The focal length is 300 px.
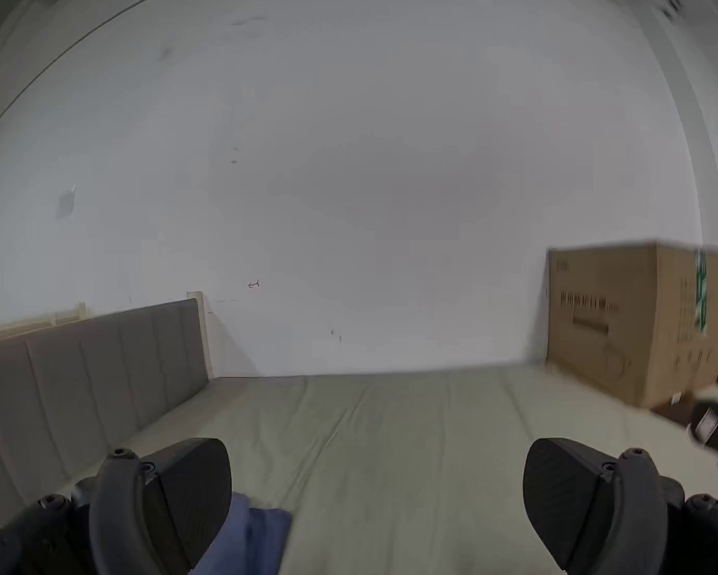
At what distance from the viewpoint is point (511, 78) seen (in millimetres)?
1027

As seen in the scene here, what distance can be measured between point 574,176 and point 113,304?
2.327 meters

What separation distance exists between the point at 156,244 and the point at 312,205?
2.513 ft

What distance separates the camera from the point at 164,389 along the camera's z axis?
818mm

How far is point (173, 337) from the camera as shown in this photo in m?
0.934

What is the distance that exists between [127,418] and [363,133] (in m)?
1.278

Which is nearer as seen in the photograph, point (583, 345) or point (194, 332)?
point (583, 345)

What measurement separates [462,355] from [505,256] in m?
0.450

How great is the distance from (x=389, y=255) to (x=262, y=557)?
102.0cm

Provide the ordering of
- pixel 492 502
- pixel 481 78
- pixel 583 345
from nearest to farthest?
pixel 492 502 → pixel 583 345 → pixel 481 78

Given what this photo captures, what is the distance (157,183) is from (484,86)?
5.050ft

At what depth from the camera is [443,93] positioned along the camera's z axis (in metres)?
1.060

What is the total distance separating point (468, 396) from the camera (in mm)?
752

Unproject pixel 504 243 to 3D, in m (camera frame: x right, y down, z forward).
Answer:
(0.590, -0.186, 1.109)

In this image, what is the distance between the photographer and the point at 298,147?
3.667 feet

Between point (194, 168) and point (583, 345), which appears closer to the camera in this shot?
point (583, 345)

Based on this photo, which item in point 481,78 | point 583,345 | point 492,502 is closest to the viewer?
point 492,502

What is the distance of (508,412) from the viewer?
2.058ft

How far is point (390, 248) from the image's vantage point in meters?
1.136

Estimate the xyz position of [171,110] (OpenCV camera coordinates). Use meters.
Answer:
(-0.935, -0.887, 1.126)

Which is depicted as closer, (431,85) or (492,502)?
(492,502)

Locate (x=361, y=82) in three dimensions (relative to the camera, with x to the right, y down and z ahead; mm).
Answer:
(-3, -872, 1077)

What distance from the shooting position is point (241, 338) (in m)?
1.194
